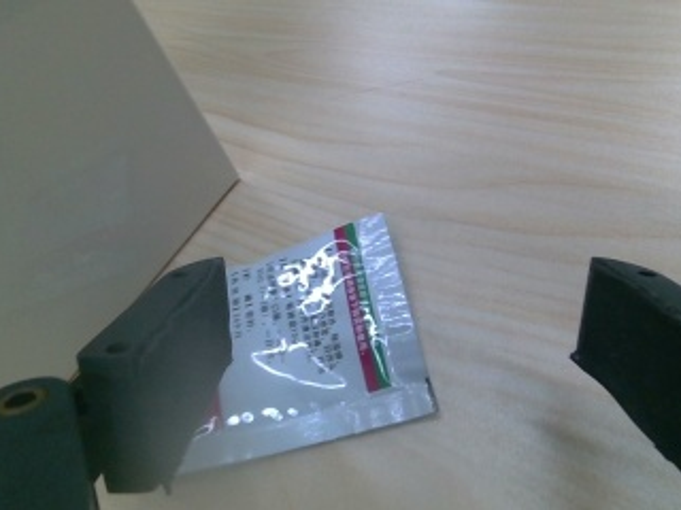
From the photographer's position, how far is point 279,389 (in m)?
0.14

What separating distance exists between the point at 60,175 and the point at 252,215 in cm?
6.9

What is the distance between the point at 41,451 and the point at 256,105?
20.4cm

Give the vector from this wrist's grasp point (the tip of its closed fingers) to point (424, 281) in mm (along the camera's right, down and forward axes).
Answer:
(14, 2, 42)

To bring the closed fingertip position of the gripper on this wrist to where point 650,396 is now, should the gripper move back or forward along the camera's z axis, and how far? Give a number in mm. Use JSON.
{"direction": "back", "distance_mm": 36}

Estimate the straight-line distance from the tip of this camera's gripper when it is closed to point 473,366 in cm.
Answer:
4.2

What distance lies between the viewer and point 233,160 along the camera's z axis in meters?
0.21

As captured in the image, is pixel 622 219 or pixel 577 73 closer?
pixel 622 219

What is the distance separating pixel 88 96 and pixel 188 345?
0.10m

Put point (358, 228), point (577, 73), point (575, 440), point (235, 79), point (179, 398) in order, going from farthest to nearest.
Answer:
point (235, 79)
point (577, 73)
point (358, 228)
point (575, 440)
point (179, 398)

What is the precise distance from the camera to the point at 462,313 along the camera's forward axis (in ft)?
0.47

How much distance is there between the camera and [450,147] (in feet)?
0.61

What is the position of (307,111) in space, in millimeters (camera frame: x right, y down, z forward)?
(-15, -68, 221)

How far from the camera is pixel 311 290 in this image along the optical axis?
160 millimetres

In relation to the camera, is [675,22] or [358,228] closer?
[358,228]

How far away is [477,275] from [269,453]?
0.277ft

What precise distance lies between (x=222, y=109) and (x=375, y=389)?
0.553 feet

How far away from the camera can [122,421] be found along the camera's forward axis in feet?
0.22

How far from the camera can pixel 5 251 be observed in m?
0.14

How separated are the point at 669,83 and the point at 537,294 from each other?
0.11 meters

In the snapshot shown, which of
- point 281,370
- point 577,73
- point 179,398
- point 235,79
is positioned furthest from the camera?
point 235,79

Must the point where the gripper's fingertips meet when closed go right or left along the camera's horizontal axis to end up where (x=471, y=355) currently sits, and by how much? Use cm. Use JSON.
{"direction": "right", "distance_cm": 2.5}

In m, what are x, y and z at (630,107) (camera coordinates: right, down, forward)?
(0.113, -0.058, 0.174)

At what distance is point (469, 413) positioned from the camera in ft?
0.42

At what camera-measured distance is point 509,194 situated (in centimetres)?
16.5

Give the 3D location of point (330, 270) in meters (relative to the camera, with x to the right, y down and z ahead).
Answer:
(-0.003, 0.006, 0.162)

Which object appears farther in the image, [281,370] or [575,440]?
[281,370]
